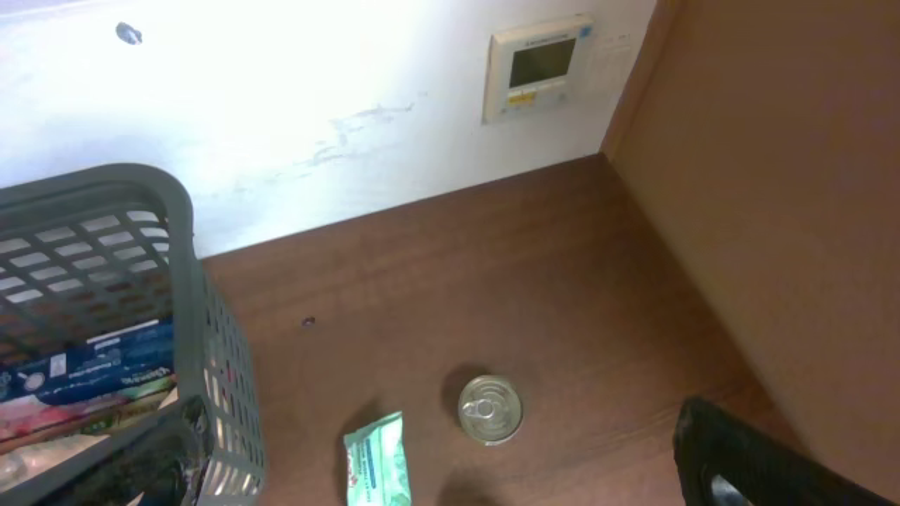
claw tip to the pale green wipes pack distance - 43.9 cm
